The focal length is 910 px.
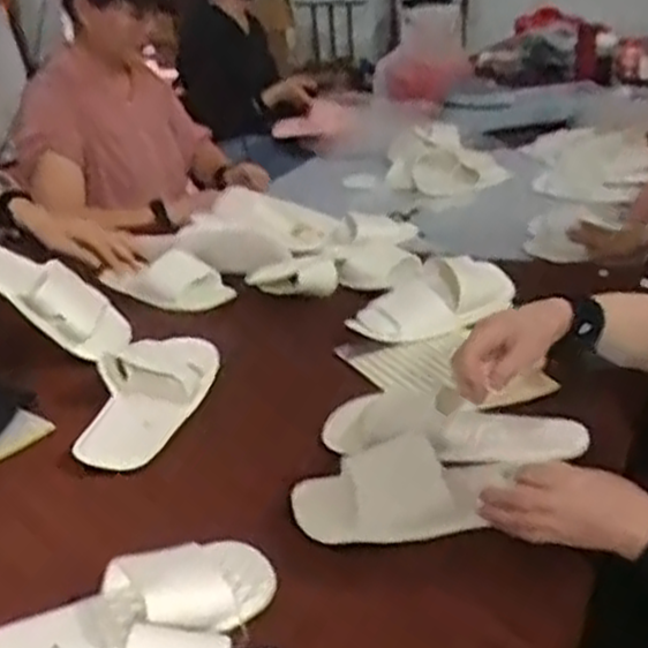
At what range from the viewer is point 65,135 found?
2008 mm

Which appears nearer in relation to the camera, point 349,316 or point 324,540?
point 324,540

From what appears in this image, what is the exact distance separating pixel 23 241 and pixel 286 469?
0.677 metres

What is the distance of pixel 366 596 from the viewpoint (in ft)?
2.545

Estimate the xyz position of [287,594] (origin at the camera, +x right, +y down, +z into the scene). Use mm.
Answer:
(-31, 232, 777)

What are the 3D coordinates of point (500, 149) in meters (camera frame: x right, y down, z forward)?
(0.450, -0.444, 2.309)

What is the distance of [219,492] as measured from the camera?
911 mm

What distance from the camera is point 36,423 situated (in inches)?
41.31

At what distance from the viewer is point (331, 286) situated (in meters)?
1.284

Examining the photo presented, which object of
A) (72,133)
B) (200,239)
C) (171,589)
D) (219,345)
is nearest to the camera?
(171,589)

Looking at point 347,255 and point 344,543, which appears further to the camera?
point 347,255

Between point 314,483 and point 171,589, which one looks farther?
point 314,483

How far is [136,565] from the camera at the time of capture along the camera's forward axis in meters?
0.741

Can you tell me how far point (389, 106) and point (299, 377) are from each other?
1.622 meters

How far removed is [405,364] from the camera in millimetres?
1107

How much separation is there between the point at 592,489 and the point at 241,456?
36.9 cm

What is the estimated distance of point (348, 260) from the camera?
1.373 m

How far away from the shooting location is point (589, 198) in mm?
2118

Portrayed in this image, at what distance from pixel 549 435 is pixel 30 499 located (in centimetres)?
54.0

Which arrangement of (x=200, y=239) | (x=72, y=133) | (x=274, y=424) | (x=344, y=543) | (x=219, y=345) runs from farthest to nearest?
(x=72, y=133), (x=200, y=239), (x=219, y=345), (x=274, y=424), (x=344, y=543)

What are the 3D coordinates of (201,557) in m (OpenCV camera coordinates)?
(-0.102, 0.194, 0.757)

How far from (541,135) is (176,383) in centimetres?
151.4

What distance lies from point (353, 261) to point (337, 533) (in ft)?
2.058
